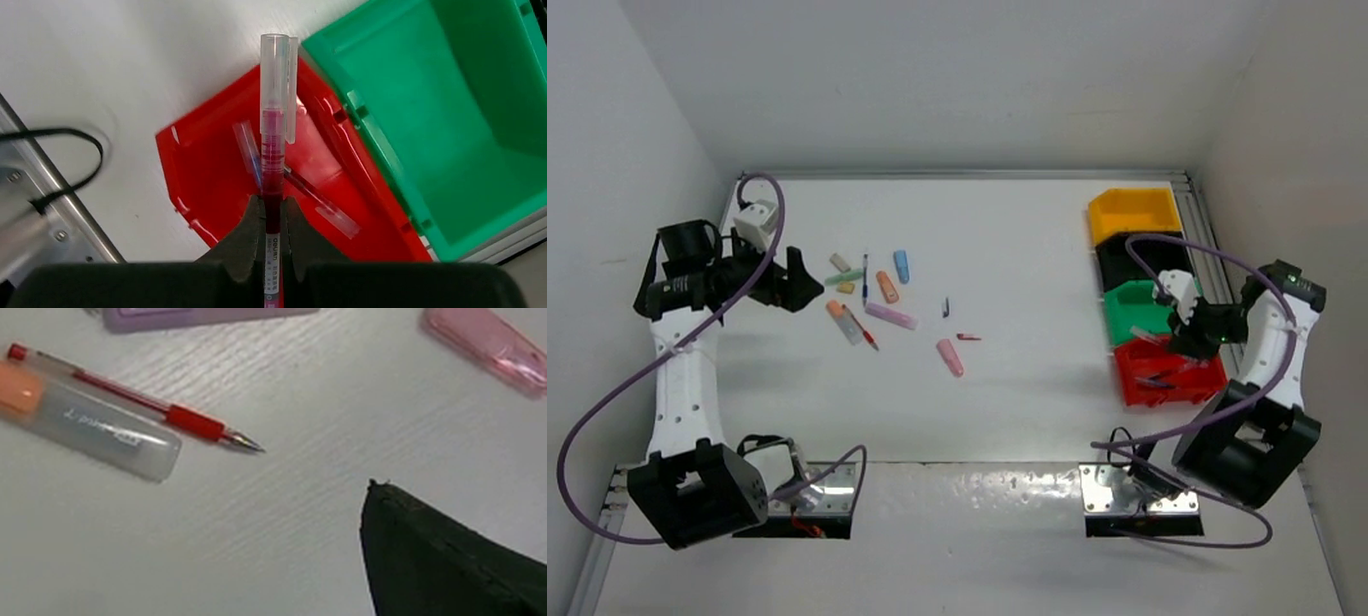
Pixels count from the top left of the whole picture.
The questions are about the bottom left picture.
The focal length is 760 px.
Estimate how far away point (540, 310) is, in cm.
43.5
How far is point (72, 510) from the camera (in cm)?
36.9
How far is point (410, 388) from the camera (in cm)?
41.2
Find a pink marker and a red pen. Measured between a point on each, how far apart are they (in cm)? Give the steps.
Pink marker: pixel (490, 341), depth ≈ 41.4 cm
Red pen: pixel (138, 400), depth ≈ 37.7 cm
Gap in the image plane ≈ 19.4 cm
Depth gap = 41.4 − 37.7 = 3.7 cm
Straight-line distance = √(gap in the image plane² + depth gap²) = √(19.4² + 3.7²) = 19.7 cm
